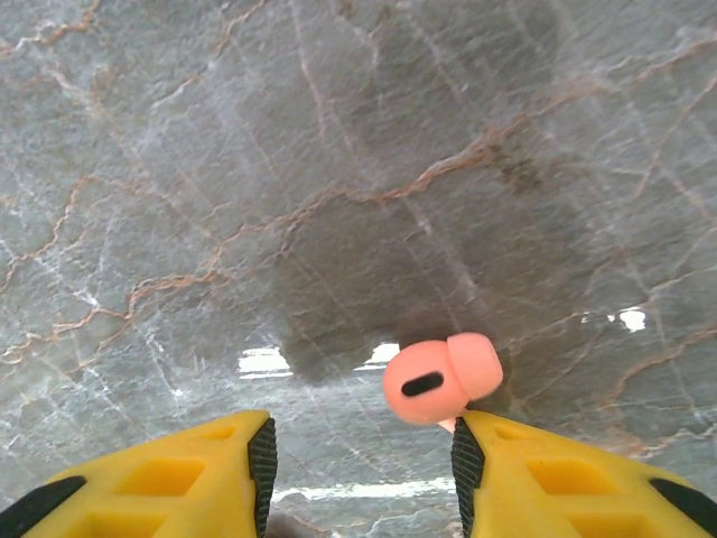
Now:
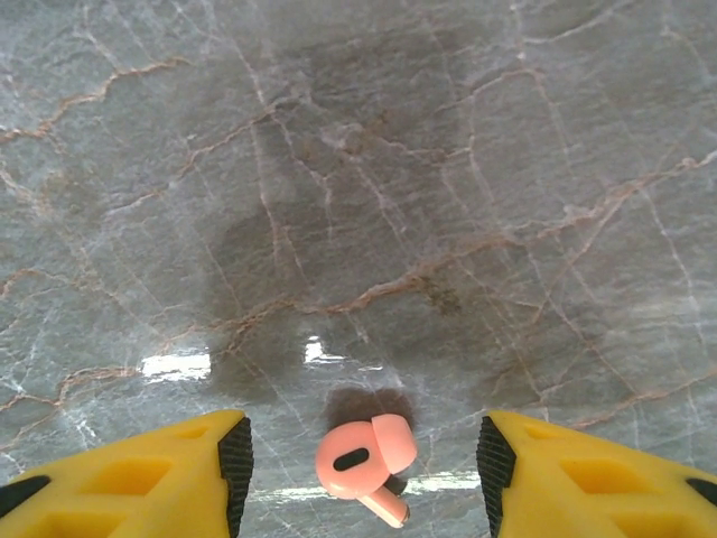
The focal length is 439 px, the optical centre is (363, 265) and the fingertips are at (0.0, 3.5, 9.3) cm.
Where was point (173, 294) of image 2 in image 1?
[221, 191]
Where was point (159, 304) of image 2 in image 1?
[209, 203]
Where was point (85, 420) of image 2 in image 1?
[153, 334]
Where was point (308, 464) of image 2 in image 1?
[373, 382]
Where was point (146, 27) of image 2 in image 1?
out of view
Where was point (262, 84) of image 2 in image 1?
out of view
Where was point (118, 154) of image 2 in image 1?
[156, 37]
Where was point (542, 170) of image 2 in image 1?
out of view
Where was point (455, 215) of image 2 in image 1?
[528, 61]
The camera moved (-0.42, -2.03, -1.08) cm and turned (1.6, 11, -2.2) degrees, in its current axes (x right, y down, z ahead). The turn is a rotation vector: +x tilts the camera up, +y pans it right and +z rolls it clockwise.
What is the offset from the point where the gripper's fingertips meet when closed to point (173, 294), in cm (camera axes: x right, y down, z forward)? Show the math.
Same point in image 1: (221, 191)
Lens distortion: small
With the camera's turn undone = (221, 191) rotated by (-1.6, -11, 2.2) degrees = (124, 190)
Parallax in y = 190 - 294 = -104 px
Pixels from centre = 190 - 265 = -75 px
Depth = (focal length * move down - pixels from centre * move ahead) / parallax = (439 * (-2.03) - (-75) * (-1.08)) / (-104) = (-891.17 - 81) / (-104) = -972.17 / (-104) = 9.3 cm
Right of the camera = (x - centre x) * depth / focal length = (173 - 363) * 9.3 / 439 = -4.0 cm
Down from the camera = (y - centre y) * depth / focal length = (294 - 265) * 9.3 / 439 = 0.6 cm
From the fingertips = (right, down, depth) - fingertips = (-4.0, 0.6, 9.3) - (0.0, 3.5, 9.3) = (-4.0, -2.9, 0.0) cm
Between the fingers? no
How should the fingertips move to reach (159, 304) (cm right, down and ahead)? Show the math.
Same point in image 1: (209, 203)
Lens distortion: small
With the camera's turn undone = (209, 203) rotated by (-1.6, -11, 2.2) degrees = (110, 202)
Parallax in y = 202 - 304 = -102 px
Pixels from centre = 202 - 265 = -63 px
Depth = (focal length * move down - pixels from centre * move ahead) / parallax = (439 * (-2.03) - (-63) * (-1.08)) / (-102) = (-891.17 - 68.04) / (-102) = -959.21 / (-102) = 9.4 cm
Right of the camera = (x - centre x) * depth / focal length = (159 - 363) * 9.4 / 439 = -4.4 cm
Down from the camera = (y - centre y) * depth / focal length = (304 - 265) * 9.4 / 439 = 0.8 cm
From the fingertips = (right, down, depth) - fingertips = (-4.4, 0.8, 9.4) - (0.0, 3.5, 9.3) = (-4.4, -2.7, 0.1) cm
Between the fingers? no
